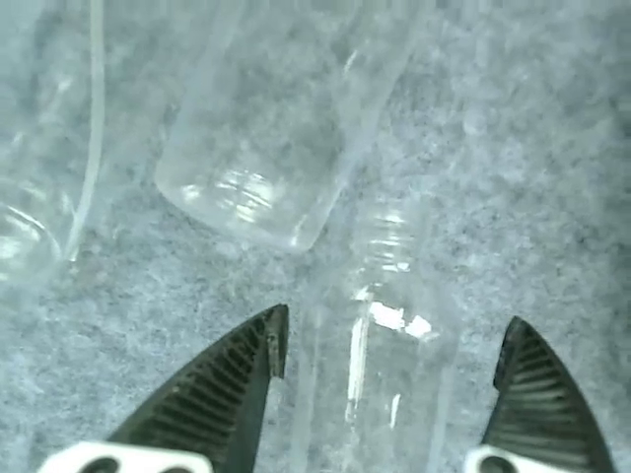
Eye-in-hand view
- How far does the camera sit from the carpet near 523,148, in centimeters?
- 12.8 cm, roughly.
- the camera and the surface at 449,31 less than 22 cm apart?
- yes
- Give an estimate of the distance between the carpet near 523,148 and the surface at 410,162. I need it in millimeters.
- The distance is about 32 mm.
